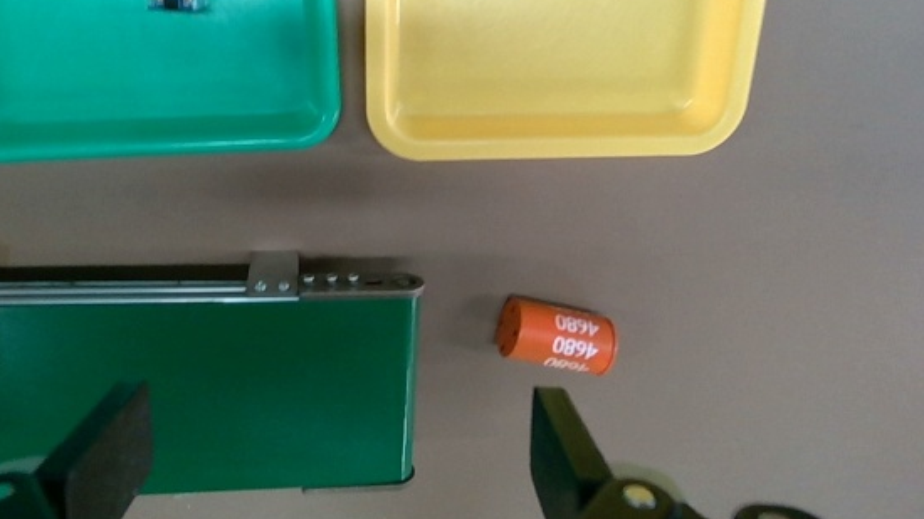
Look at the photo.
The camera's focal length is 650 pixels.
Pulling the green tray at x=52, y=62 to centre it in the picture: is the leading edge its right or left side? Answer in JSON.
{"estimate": "right"}
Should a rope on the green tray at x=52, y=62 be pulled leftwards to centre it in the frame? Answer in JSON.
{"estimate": "no"}
